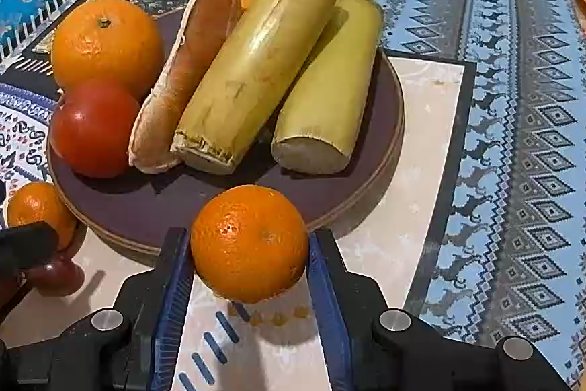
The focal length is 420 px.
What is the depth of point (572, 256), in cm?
14.0
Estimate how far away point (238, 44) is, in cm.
18.3
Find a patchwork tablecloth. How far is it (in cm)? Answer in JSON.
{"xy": [494, 73], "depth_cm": 21.2}
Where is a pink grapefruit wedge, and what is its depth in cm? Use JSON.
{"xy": [185, 73], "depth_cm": 19.2}
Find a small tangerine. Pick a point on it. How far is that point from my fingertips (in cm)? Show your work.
Where the fingertips would meet: at (249, 256), depth ≈ 12.9 cm
Small tangerine: at (250, 243), depth ≈ 10.6 cm
Forward = object depth − fingertip depth = 10.6 − 12.9 = -2.3 cm
Right of the fingertips ≈ 0.0 cm
Down from the fingertips ≈ -1.0 cm
Total distance = √(forward² + right² + down²) = √((-2.3)² + 0.0² + (-1.0)²) = 2.5 cm
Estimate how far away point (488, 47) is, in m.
0.23
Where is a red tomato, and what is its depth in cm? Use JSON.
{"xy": [94, 128], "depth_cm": 17.7}
